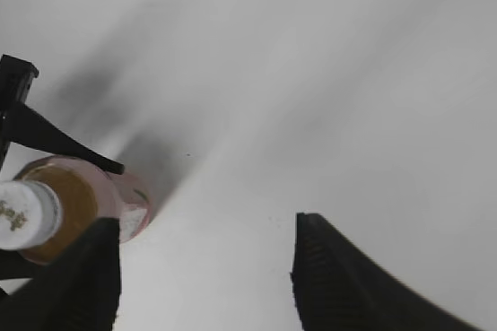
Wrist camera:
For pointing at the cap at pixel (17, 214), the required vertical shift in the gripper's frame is down.
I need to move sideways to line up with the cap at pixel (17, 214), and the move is 77 mm to the left.
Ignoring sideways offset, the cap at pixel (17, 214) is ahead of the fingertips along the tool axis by 59 mm.
